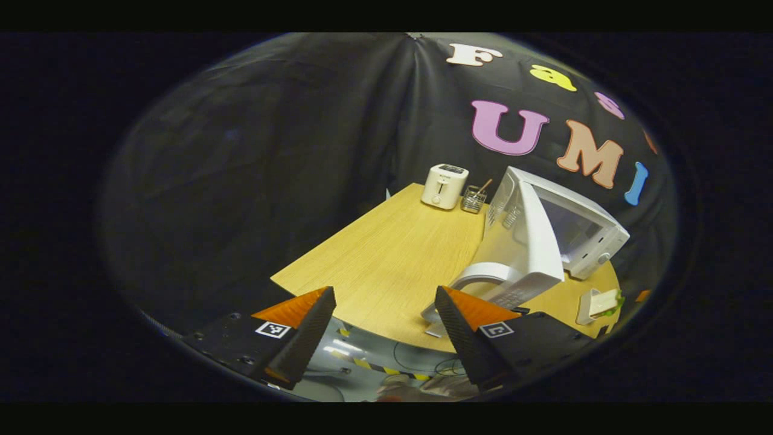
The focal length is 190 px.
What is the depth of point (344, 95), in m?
0.472
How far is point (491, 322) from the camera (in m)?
0.080
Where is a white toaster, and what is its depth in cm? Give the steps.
Position in the image: (444, 186)
Opposite edges: (425, 180), (461, 192)
Apparent size = √((461 - 425)² + (192 - 180)²) = 38 px
Actual size ≈ 13.0 cm
Distance = focal length · actual size / apparent size = 190 · 13.0 / 38 = 65.0 cm
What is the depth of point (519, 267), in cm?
13.9
